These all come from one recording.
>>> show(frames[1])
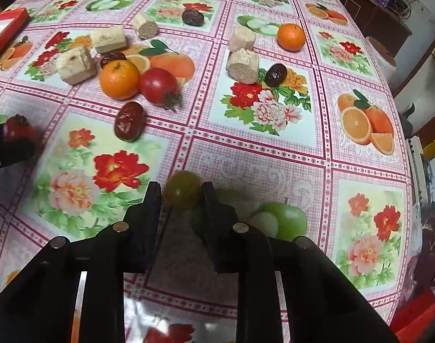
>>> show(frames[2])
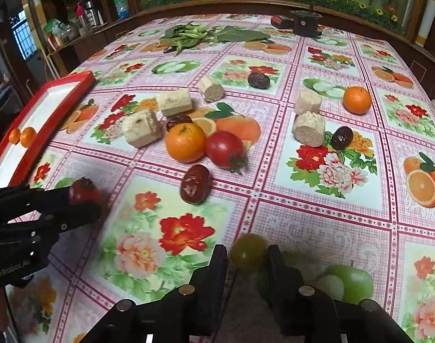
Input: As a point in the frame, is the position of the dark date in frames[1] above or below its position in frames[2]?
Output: above
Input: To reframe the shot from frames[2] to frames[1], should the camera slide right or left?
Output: right
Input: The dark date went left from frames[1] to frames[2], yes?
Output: no
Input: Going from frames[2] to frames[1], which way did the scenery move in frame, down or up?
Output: up
